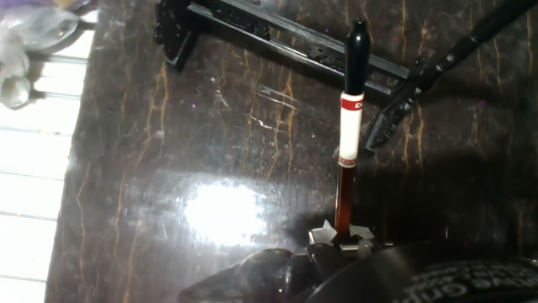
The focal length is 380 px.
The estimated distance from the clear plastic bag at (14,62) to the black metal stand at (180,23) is 18.5 centimetres.
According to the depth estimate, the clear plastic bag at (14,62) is 40.8 centimetres from the camera.
